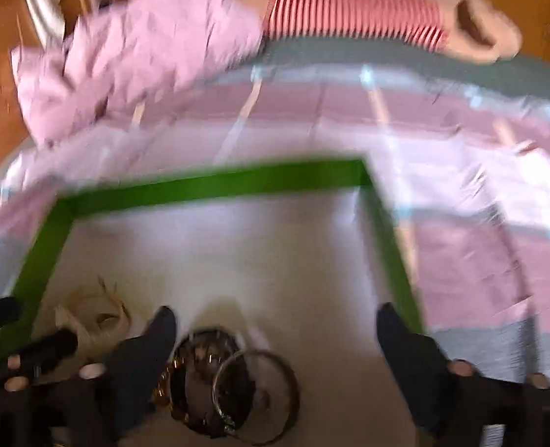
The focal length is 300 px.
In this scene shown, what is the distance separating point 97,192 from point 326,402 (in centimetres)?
24.3

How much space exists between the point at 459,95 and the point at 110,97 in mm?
616

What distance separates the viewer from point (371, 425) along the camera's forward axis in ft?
0.50

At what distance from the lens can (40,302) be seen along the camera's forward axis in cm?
18.9

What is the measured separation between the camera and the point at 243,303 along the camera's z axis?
223mm

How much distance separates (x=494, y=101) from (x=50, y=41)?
940 millimetres

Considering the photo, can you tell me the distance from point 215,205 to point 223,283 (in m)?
0.06

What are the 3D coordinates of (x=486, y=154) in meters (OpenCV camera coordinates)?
(0.274, -0.091, 0.316)

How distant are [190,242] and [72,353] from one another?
0.15 m

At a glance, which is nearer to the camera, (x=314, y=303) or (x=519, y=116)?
(x=314, y=303)

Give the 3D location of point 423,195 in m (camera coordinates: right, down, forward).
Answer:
(0.149, -0.029, 0.278)

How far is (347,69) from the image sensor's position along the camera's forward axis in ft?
1.63

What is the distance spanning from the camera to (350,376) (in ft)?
0.58

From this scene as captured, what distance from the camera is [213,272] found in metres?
0.24

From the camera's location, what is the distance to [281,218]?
25.8cm

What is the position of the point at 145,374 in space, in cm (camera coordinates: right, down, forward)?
(-4.1, 4.7, 8.0)

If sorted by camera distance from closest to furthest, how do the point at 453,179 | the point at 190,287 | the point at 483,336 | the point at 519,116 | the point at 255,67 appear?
1. the point at 483,336
2. the point at 190,287
3. the point at 453,179
4. the point at 519,116
5. the point at 255,67

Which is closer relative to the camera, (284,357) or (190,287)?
(284,357)

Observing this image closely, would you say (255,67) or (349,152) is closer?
(349,152)

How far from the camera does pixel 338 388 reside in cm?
17.2

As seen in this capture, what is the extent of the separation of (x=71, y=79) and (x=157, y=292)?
520 millimetres

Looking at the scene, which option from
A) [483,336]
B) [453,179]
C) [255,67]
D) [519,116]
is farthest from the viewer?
[255,67]

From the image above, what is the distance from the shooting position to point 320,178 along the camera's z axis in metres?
0.23
